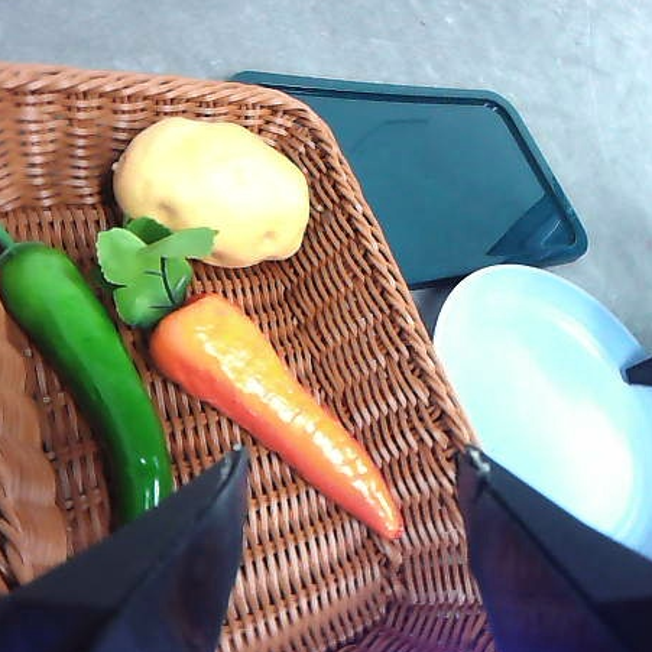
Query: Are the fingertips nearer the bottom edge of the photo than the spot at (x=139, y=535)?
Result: No.
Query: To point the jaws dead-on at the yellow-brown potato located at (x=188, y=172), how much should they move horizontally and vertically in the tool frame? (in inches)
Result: The in-plane displacement from the gripper axis to the yellow-brown potato located at (x=188, y=172) amounts to 2.8 inches to the left and 1.5 inches up.
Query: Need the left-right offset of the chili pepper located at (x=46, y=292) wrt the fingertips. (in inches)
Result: 4.7 inches to the left to line up with the chili pepper located at (x=46, y=292).
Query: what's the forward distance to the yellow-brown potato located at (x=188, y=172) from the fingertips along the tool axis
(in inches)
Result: The yellow-brown potato located at (x=188, y=172) is 6.7 inches ahead.
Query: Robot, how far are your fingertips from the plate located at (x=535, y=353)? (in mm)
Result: I'd put it at 328 millimeters.
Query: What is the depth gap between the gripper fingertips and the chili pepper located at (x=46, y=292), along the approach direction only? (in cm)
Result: Around 12.9 centimeters forward.
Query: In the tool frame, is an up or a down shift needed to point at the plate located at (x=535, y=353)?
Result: For pointing at the plate located at (x=535, y=353), the required vertical shift in the gripper frame is down.
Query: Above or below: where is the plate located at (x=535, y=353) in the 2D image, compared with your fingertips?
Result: The plate located at (x=535, y=353) appears above the fingertips in the 2D image.
